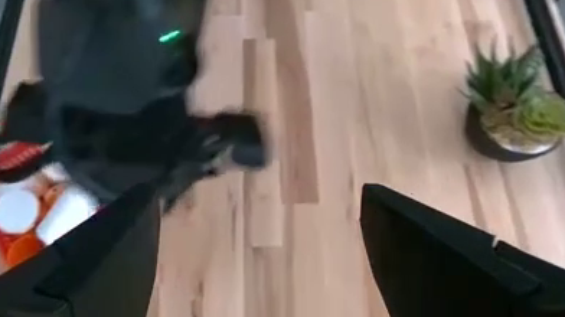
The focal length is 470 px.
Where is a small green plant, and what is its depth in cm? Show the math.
Location: (529, 117)
Opposite edges: (488, 55), (546, 143)
Size in pixels = √((546 - 488)² + (143 - 55)²) = 105 px
Real size ≈ 11.3 cm
Distance = focal length · real size / size in pixels = 470 · 11.3 / 105 = 50.6 cm
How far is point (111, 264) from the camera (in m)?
0.07
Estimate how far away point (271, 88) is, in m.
0.61
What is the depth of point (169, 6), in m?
0.22
